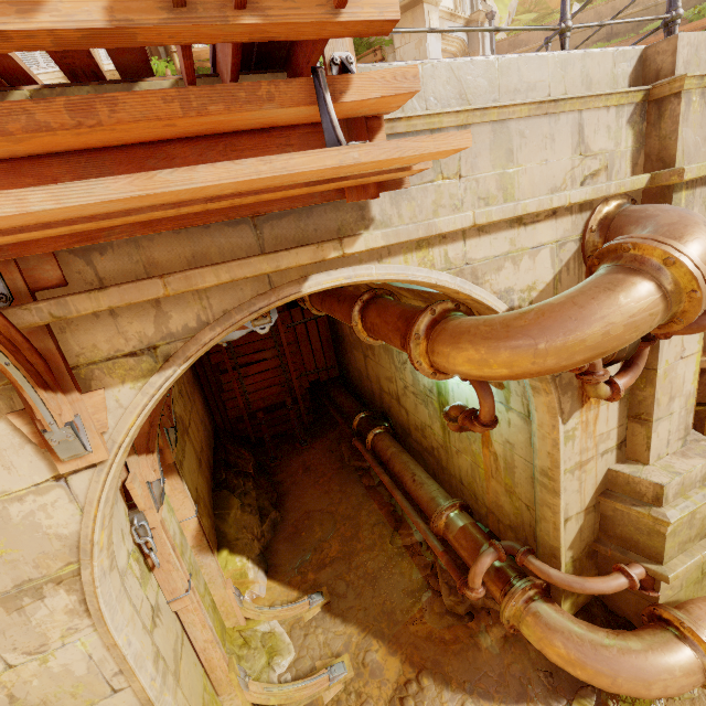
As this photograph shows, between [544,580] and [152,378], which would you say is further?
[544,580]

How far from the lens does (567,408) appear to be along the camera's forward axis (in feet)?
11.5

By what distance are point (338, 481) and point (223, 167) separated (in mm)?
8035

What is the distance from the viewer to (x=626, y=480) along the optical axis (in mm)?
3893

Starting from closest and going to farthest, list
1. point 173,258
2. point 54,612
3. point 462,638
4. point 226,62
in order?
point 226,62 → point 173,258 → point 54,612 → point 462,638

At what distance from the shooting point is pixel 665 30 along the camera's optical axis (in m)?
3.18

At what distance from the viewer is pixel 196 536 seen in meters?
4.82

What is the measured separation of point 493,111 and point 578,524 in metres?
4.30

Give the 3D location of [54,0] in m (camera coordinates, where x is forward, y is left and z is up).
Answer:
(1.09, 0.92, 1.09)

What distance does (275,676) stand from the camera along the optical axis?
194 inches

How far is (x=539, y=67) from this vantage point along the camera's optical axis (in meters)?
2.64

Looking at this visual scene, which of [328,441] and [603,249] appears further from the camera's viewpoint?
[328,441]

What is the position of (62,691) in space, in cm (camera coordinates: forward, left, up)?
(242, 199, -232)

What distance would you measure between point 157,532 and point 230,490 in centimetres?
438

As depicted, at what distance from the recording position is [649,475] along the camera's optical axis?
3768mm

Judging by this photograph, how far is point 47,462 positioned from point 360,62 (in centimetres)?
1329

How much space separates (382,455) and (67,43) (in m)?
7.24

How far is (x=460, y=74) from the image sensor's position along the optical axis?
2445 mm

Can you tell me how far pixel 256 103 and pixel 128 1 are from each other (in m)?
0.51

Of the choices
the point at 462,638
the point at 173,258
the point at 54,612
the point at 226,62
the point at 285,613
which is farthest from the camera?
the point at 285,613

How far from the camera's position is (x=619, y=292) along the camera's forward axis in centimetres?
221

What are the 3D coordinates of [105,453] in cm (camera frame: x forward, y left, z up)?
(210, 148, -60)

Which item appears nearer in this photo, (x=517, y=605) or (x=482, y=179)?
(x=482, y=179)
